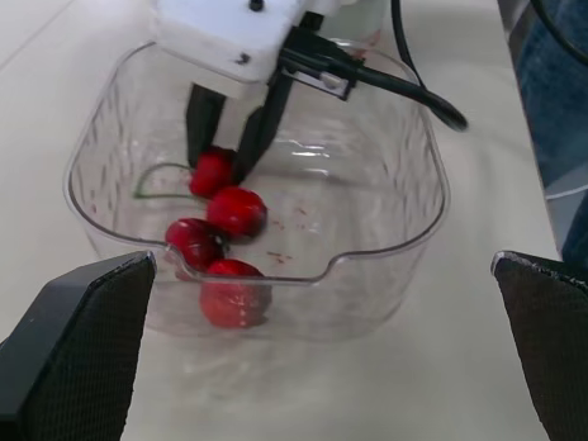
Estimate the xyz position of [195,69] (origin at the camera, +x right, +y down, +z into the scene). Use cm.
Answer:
(-3.5, -5.4, 17.7)

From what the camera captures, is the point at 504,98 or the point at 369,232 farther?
the point at 504,98

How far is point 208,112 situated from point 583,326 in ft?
0.70

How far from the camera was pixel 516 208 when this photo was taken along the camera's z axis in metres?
0.30

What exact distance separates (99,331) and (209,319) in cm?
15.9

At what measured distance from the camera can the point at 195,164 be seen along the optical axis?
273 mm

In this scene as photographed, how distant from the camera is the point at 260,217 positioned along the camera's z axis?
10.32 inches

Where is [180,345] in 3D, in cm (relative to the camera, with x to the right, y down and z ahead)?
(-5.1, 5.6, 22.2)

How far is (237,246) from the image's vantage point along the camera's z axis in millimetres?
263

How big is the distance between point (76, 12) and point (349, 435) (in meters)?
0.42

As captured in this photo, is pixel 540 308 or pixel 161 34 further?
pixel 161 34

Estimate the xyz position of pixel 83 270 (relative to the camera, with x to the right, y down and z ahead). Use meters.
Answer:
(-0.035, 0.008, 0.082)

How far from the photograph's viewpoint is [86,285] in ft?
0.24

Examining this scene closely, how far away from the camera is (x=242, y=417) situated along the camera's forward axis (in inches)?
7.99

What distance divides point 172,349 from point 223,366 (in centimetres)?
2.4

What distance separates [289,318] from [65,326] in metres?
0.17

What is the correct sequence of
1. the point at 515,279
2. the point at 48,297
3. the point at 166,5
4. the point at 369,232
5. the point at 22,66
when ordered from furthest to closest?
the point at 22,66 → the point at 369,232 → the point at 166,5 → the point at 515,279 → the point at 48,297

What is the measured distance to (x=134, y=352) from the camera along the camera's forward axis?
0.09 meters

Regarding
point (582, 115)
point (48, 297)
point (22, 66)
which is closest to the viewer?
point (48, 297)

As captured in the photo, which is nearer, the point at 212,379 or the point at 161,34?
the point at 161,34

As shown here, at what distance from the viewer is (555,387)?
0.08 meters

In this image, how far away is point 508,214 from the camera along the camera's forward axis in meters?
0.30

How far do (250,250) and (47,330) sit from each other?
198 millimetres
